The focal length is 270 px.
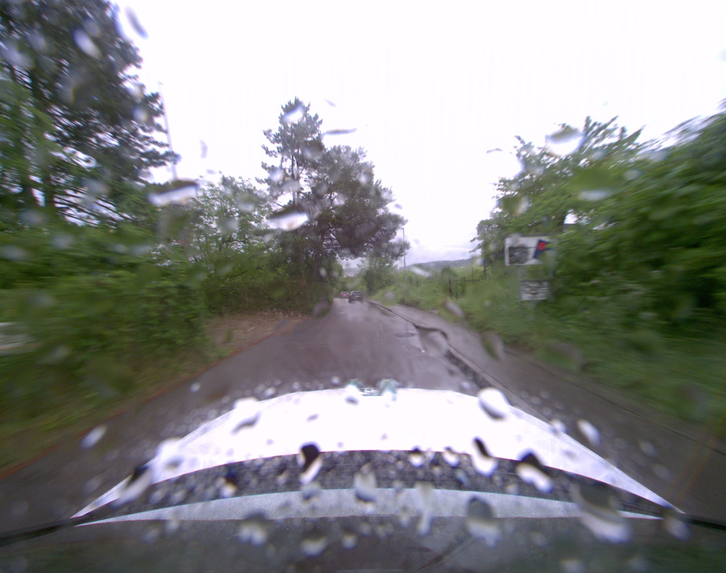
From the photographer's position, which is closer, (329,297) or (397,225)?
(397,225)

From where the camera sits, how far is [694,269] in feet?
12.0

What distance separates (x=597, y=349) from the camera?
400 centimetres

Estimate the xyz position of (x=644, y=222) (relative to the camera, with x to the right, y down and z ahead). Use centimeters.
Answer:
(418, -93, 411)

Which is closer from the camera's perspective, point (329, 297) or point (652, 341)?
point (652, 341)

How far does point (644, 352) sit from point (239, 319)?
14.4 meters

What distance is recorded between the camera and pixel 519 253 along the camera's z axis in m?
6.52

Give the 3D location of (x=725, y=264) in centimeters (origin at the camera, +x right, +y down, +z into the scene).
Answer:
(398, -23, 303)

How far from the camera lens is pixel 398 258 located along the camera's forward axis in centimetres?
1847

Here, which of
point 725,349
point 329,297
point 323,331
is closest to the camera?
point 725,349

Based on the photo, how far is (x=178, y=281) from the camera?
5626 mm

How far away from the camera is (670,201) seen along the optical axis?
167 inches

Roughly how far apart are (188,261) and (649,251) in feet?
26.9

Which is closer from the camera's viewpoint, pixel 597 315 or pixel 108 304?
pixel 108 304

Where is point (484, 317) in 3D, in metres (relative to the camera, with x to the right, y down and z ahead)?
(3.24, 0.88, 7.54)

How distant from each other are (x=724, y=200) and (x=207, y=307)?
27.3 ft

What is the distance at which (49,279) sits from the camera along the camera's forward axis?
4.69m

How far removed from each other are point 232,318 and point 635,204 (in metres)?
15.0

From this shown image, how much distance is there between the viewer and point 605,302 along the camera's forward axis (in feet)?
13.5

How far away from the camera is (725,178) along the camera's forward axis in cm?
385

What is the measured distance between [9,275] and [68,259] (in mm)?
1006

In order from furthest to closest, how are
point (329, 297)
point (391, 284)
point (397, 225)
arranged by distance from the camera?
point (391, 284), point (329, 297), point (397, 225)

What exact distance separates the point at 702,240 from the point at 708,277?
83 centimetres
